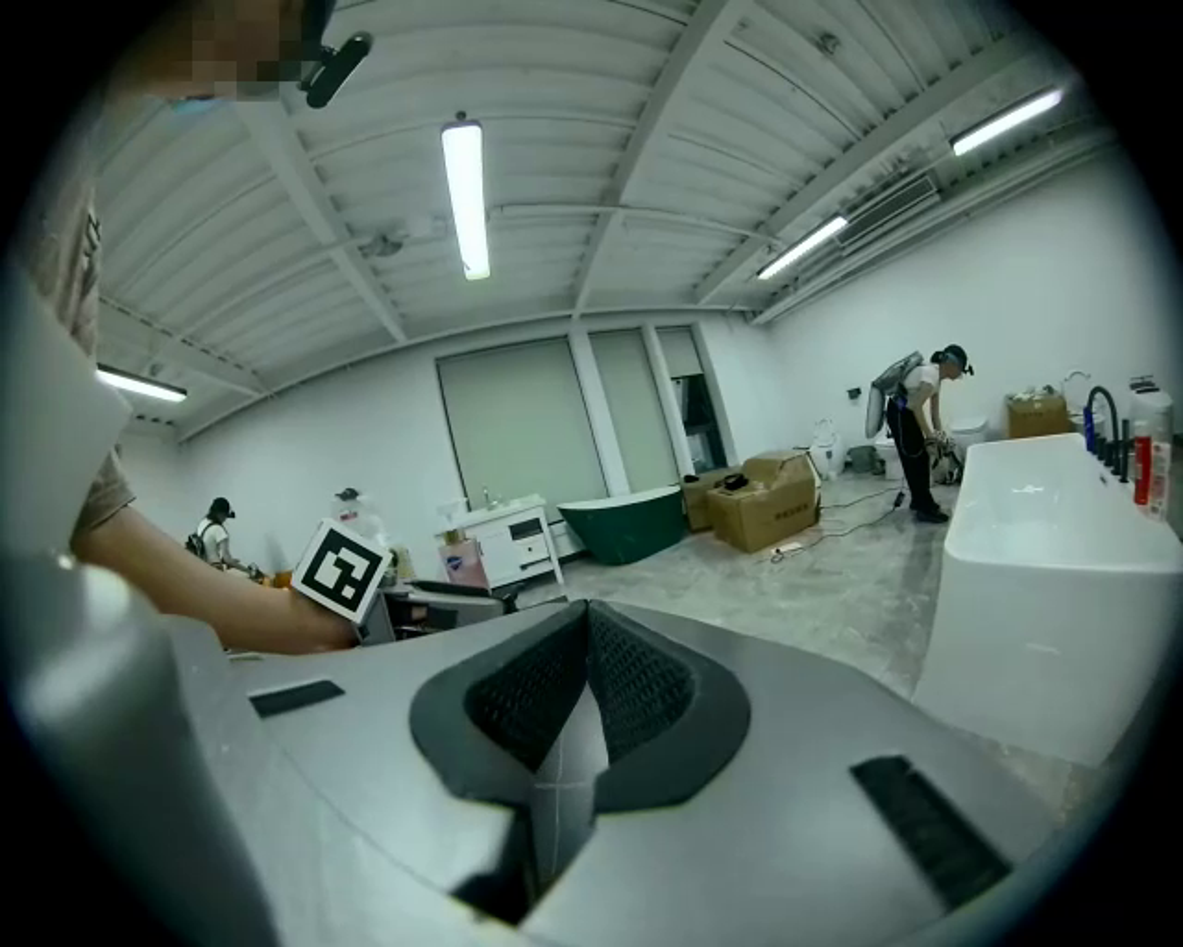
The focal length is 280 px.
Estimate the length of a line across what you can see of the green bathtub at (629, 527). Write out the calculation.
Real size ≈ 105.4 cm
Edges: (578, 536), (684, 518)
Size in pixels = sqrt((684 - 578)^2 + (536 - 518)^2) = 108 px
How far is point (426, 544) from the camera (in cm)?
261.5
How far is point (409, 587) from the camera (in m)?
0.241
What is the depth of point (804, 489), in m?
1.982
